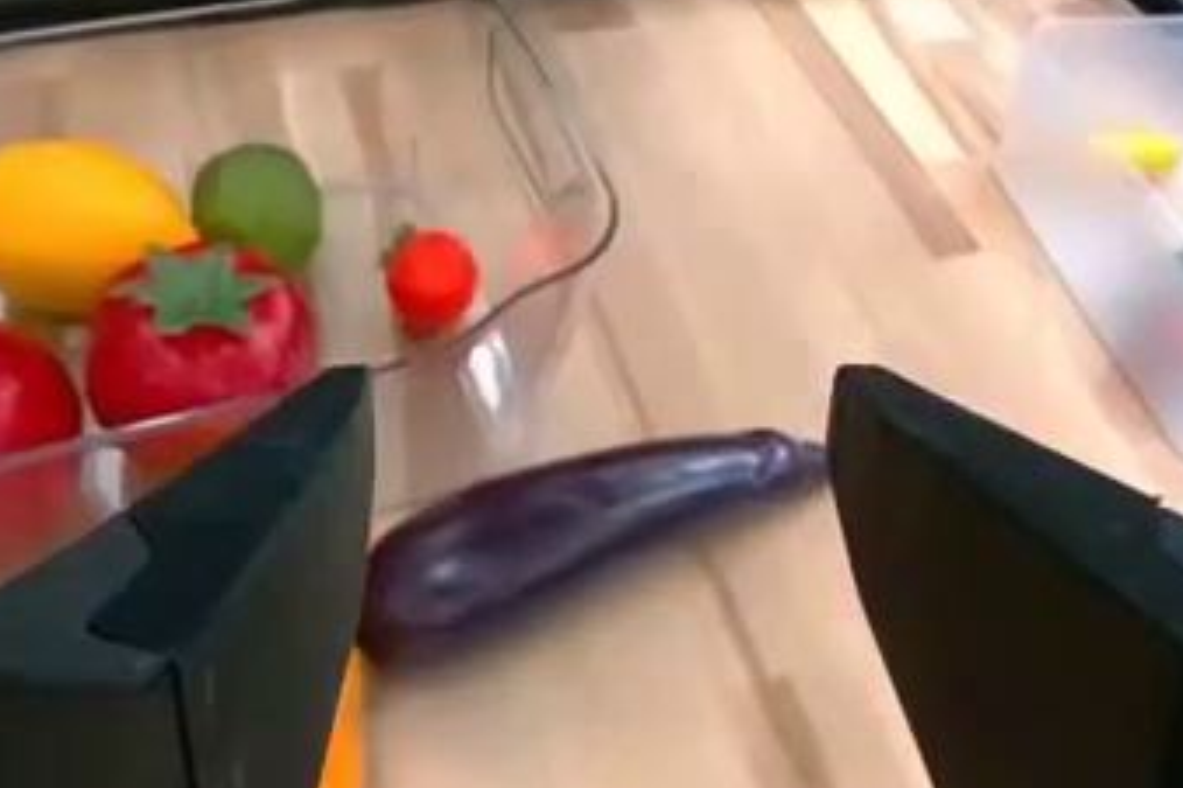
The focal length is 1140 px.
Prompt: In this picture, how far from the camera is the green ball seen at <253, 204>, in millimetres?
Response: roughly 384 mm

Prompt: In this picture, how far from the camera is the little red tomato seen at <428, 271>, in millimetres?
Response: roughly 388 mm

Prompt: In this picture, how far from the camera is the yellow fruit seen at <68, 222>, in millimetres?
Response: roughly 360 mm

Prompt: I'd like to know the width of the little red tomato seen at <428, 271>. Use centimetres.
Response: roughly 3.2 cm

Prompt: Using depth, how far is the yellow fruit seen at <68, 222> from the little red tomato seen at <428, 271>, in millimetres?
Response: roughly 116 mm

